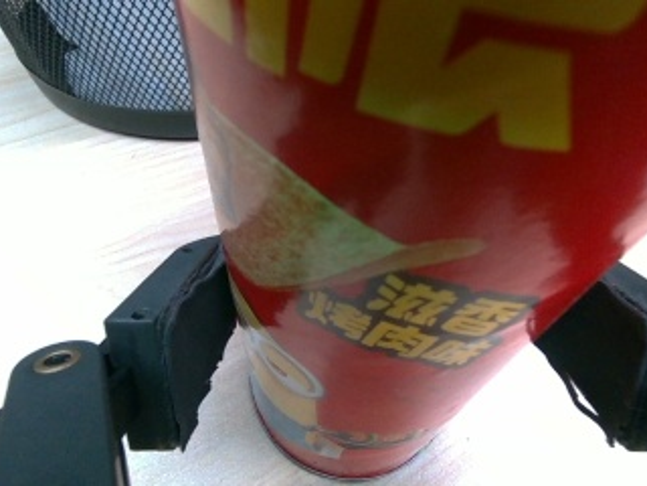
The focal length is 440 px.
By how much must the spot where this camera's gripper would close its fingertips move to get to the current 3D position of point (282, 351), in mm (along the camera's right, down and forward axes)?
(-22, 10, -41)

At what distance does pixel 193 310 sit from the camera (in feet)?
0.253

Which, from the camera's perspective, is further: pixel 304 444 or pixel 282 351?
pixel 304 444

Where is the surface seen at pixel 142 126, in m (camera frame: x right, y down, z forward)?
(-0.086, -0.056, 0.215)

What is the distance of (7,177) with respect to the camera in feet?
0.662

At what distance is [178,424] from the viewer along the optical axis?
0.236 ft

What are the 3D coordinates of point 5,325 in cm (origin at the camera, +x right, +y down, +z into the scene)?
(-11.2, 2.9, 16.0)

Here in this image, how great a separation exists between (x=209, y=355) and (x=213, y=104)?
0.174ft

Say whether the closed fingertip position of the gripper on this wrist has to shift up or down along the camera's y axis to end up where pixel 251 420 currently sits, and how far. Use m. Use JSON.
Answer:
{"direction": "down", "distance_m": 0.050}

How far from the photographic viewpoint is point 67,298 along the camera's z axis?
0.549ft

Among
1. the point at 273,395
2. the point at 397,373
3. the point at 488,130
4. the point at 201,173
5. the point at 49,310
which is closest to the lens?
the point at 488,130

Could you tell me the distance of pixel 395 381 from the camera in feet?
0.214

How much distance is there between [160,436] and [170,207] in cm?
13.9

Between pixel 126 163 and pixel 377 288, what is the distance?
0.637 ft

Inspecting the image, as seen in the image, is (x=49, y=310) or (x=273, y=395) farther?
(x=49, y=310)

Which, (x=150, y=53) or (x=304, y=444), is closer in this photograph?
(x=304, y=444)

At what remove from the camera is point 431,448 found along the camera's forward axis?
0.460 feet

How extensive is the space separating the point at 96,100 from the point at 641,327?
22.6cm

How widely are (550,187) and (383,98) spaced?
0.016m

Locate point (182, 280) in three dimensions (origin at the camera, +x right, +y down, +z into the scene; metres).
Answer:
(-0.025, 0.007, 0.079)

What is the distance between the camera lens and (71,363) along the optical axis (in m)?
0.063

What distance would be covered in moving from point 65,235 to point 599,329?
0.190 m

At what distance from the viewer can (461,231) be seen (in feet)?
0.133

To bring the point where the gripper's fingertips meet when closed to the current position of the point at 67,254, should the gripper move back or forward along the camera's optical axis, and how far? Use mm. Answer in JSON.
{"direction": "forward", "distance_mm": 67}

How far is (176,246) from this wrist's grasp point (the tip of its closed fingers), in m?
0.104

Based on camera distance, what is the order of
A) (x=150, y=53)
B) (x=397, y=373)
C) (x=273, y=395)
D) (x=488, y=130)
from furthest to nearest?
(x=150, y=53) > (x=273, y=395) > (x=397, y=373) > (x=488, y=130)

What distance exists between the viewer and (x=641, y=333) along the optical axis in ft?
0.222
